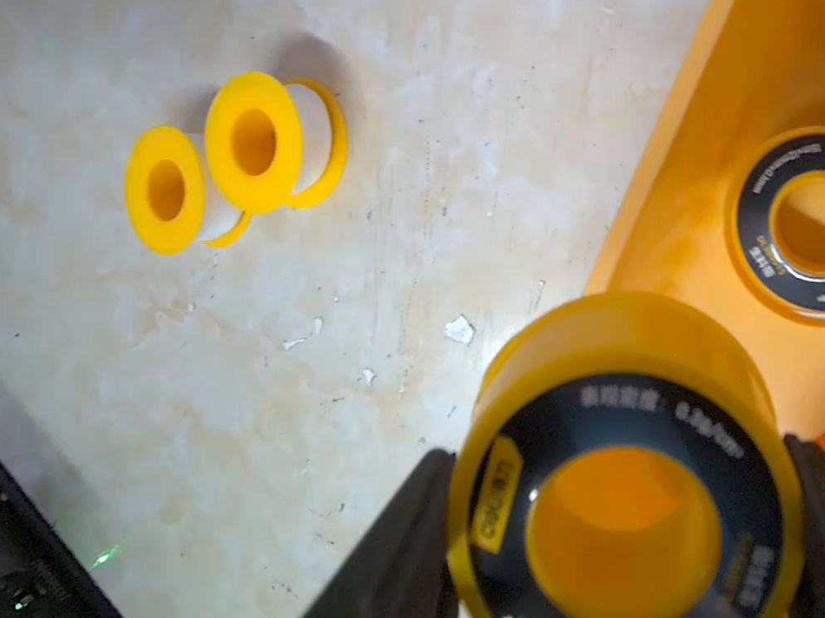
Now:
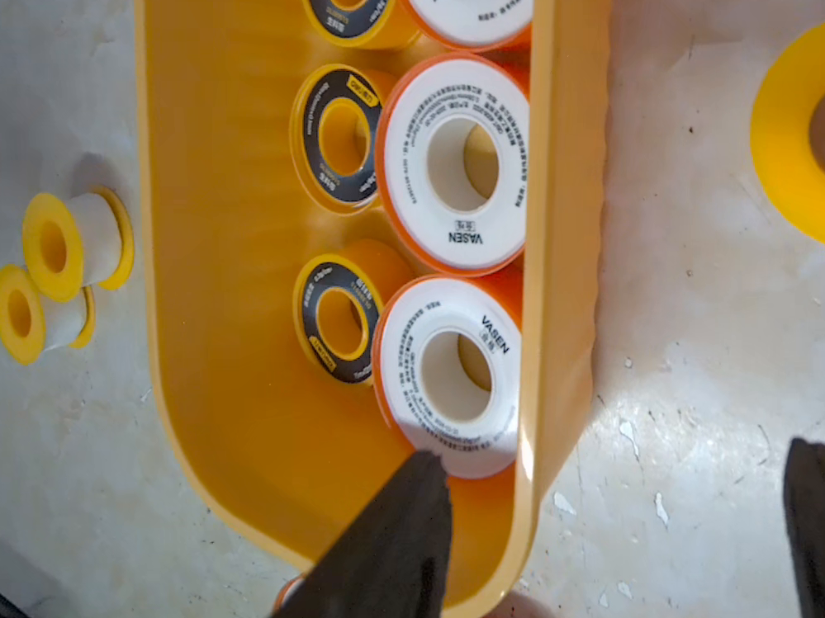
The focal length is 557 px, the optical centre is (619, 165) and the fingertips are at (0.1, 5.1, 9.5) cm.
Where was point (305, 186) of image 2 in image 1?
[726, 250]
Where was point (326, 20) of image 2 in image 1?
out of view
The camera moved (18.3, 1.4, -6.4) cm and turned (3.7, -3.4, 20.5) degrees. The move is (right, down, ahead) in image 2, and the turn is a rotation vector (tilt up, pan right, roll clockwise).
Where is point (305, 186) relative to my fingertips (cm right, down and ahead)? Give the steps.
Same point in image 1: (726, 250)
Lens distortion: small
Without the rotation = (726, 250) rotated by (-3.7, 3.4, -20.5) degrees = (791, 238)
Shift in x = 791 − 305 = 486 px
Pixels from centre = 791 − 619 = 172 px
Depth = (focal length × move right − pixels from centre × move ahead) / shift = (557 × 18.3 − 172 × (-6.4)) / 486 = (10193.1 − (-1100.8)) / 486 = 11293.9 / 486 = 23.2 cm
Right of the camera = (x − centre x) × depth / focal length = (305 − 619) × 23.2 / 557 = -13.1 cm
Down from the camera = (y − centre y) × depth / focal length = (186 − 165) × 23.2 / 557 = 0.9 cm
Offset = (right, down, depth) − fingertips = (-13.1, 0.9, 23.2) − (0.1, 5.1, 9.5) = (-13.2, -4.2, 13.7) cm
Would the fingertips close on that exact spot? no
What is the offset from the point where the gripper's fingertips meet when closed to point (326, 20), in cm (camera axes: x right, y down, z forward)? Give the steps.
Same point in image 1: out of view, so can't triangulate
Depth by eye ≈ 22.0 cm
Right of the camera ≈ -11.6 cm
Down from the camera ≈ -5.4 cm
Offset = (right, down, depth) − fingertips = (-11.6, -5.4, 22.0) − (0.1, 5.1, 9.5) = (-11.7, -10.5, 12.5) cm
Would the fingertips close on that exact spot? no
